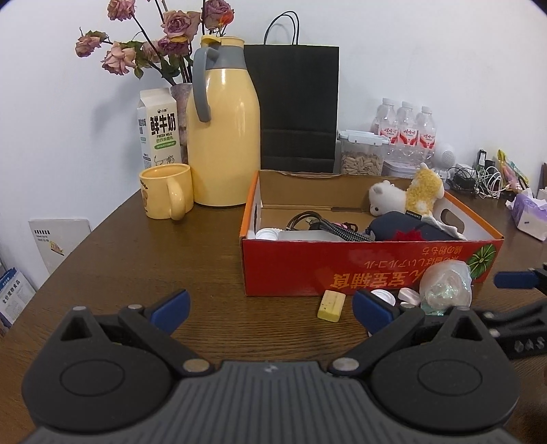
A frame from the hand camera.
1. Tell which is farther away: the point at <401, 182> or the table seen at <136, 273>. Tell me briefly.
Farther: the point at <401, 182>
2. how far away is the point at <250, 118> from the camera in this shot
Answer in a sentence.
The point at <250, 118> sits about 42.2 centimetres away.
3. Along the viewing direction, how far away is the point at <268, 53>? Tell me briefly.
46.7 centimetres from the camera.
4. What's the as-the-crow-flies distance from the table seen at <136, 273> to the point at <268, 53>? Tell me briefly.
Just about 50.3 centimetres.
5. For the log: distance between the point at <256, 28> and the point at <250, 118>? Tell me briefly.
About 33.5 centimetres, straight-line.
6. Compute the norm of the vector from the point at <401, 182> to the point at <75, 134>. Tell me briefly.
Looks like 94.2 centimetres.
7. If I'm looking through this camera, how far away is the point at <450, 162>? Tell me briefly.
59.8 centimetres from the camera.
